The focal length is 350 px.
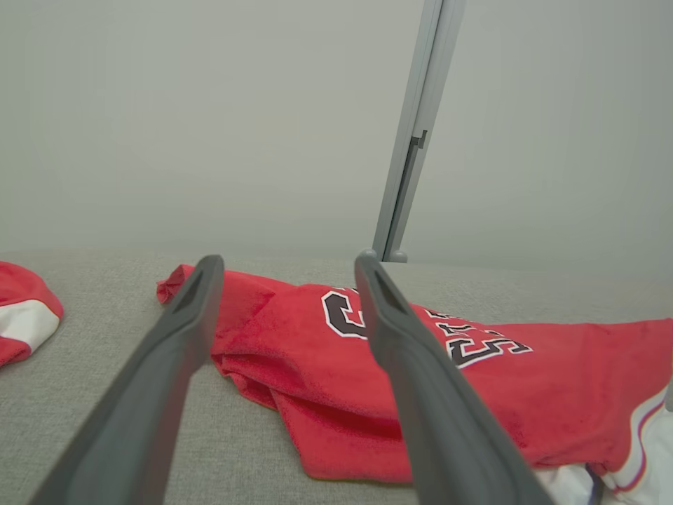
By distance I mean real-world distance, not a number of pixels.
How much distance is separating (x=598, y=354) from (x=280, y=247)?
0.567 meters

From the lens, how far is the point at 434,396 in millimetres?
67

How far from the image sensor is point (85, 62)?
523 mm

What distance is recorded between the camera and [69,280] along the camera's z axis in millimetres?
327

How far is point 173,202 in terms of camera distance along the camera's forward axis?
658 millimetres

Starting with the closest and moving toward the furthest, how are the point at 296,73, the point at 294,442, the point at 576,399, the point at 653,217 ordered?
the point at 294,442 → the point at 576,399 → the point at 296,73 → the point at 653,217

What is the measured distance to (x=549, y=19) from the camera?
1.979 ft

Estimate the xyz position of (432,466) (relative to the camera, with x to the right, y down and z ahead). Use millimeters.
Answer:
(16, 37, 61)

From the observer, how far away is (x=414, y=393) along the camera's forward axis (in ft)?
0.229

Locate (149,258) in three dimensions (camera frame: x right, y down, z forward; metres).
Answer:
(-0.227, 0.008, 0.393)

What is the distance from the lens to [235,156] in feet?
2.081

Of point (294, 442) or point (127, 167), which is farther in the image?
point (127, 167)

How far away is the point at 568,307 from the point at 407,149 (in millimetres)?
397

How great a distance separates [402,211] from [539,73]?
349 millimetres

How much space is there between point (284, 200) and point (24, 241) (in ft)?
1.866

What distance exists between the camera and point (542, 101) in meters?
0.669

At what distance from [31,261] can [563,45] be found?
891 millimetres

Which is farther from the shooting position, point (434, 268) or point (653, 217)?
point (653, 217)

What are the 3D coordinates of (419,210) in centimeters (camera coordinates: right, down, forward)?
(17.4, -9.0, 74.8)

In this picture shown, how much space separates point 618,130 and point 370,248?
21.33 inches

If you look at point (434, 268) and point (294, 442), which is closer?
point (294, 442)

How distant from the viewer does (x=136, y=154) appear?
0.606 m

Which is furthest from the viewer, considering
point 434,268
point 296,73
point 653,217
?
point 653,217
